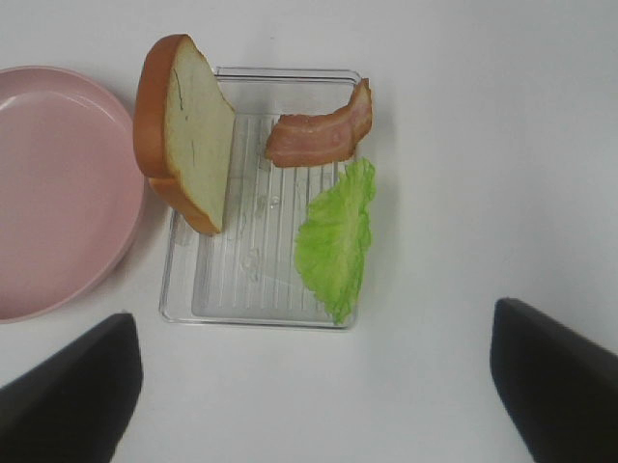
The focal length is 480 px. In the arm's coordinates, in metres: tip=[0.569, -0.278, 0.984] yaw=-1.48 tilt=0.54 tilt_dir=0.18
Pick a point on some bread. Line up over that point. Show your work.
Bread: pixel (183, 121)
Spot straight below the gripper: (318, 312)
Offset right in the image: about -0.081 m
Offset up in the image: about 0.117 m
Image right, in the arm's axes = (cos(yaw), sin(yaw)) = (cos(-1.48), sin(-1.48)) = (0.091, -0.996)
Image up, in the arm's axes = (-sin(yaw), cos(yaw)) = (0.996, 0.091)
Move = offset right * image right + offset up * image up = -0.081 * (0.091, -0.996) + 0.117 * (0.996, 0.091) = (0.109, 0.091) m
Target = tip + move = (0.569, -0.278) + (0.109, 0.091) = (0.678, -0.187) m
Length of the move = sqrt(0.109^2 + 0.091^2) = 0.142 m
Lined up before moving (within 0.02 m)? 0.142 >= 0.02, so no
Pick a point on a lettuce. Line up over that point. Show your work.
Lettuce: pixel (333, 240)
Spot straight below the gripper: (318, 312)
Offset right in the image: about 0.011 m
Offset up in the image: about 0.053 m
Image right, in the arm's axes = (cos(yaw), sin(yaw)) = (cos(-1.48), sin(-1.48)) = (0.091, -0.996)
Image up, in the arm's axes = (-sin(yaw), cos(yaw)) = (0.996, 0.091)
Move = offset right * image right + offset up * image up = 0.011 * (0.091, -0.996) + 0.053 * (0.996, 0.091) = (0.054, -0.006) m
Target = tip + move = (0.569, -0.278) + (0.054, -0.006) = (0.623, -0.284) m
Length of the move = sqrt(0.054^2 + (-0.006)^2) = 0.054 m
Lined up before moving (within 0.02 m)? 0.054 >= 0.02, so no
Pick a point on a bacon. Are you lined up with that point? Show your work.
Bacon: pixel (303, 140)
Spot straight below the gripper: (318, 312)
Offset right in the image: about -0.012 m
Offset up in the image: about 0.140 m
Image right, in the arm's axes = (cos(yaw), sin(yaw)) = (cos(-1.48), sin(-1.48)) = (0.091, -0.996)
Image up, in the arm's axes = (-sin(yaw), cos(yaw)) = (0.996, 0.091)
Move = offset right * image right + offset up * image up = -0.012 * (0.091, -0.996) + 0.140 * (0.996, 0.091) = (0.138, 0.025) m
Target = tip + move = (0.569, -0.278) + (0.138, 0.025) = (0.707, -0.253) m
Length of the move = sqrt(0.138^2 + 0.025^2) = 0.140 m
Lined up (within 0.02 m)? 0.140 >= 0.02, so no
